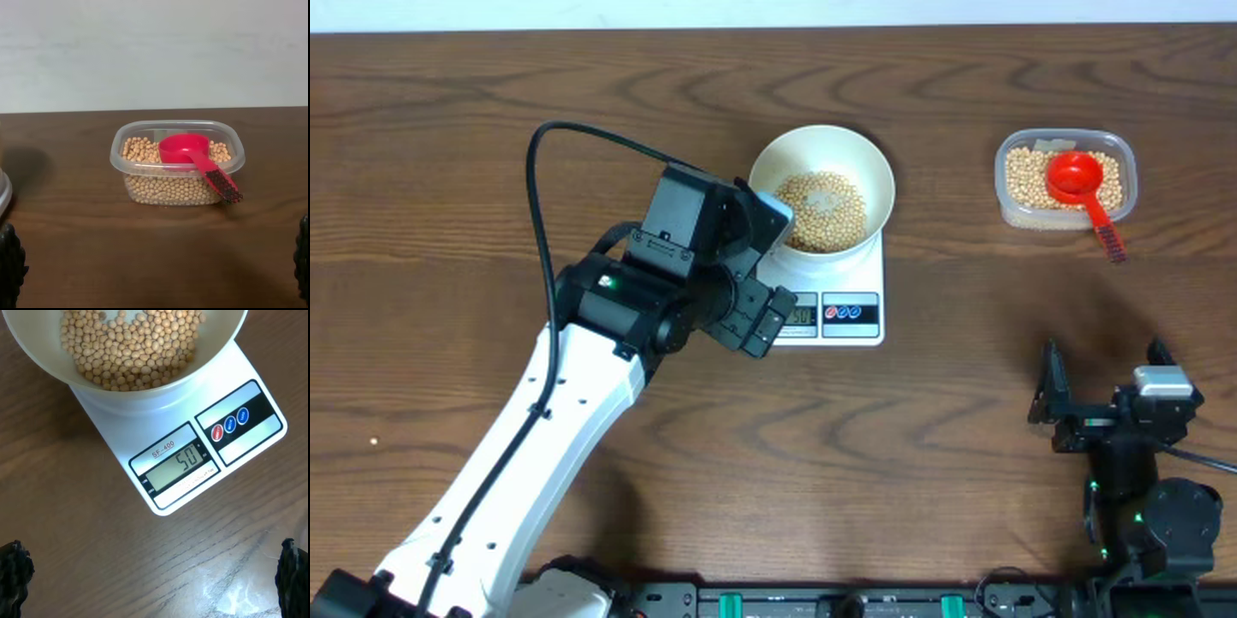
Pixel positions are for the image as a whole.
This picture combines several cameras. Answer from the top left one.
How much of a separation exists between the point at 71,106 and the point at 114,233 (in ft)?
1.242

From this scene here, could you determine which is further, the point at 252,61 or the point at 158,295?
the point at 252,61

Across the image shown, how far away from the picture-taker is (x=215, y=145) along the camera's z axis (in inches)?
15.04

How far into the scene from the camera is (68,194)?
37.6 cm

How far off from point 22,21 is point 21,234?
1.342ft

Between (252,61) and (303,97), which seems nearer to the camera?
(252,61)

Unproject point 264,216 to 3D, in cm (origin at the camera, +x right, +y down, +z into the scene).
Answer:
(13.3, 7.4, 33.3)

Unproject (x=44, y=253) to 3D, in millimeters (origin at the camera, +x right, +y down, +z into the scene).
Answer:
(-117, 107, 296)

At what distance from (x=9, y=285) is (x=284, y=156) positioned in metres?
0.444

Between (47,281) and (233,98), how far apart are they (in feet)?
1.671

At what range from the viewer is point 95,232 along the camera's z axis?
1.046 ft

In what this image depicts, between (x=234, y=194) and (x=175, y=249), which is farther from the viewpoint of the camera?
(x=175, y=249)

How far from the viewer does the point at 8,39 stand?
0.534 metres

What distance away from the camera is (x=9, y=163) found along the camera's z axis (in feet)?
1.459

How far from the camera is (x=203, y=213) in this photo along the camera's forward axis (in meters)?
0.340

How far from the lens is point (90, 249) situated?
0.299 meters

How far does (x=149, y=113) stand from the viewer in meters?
0.602
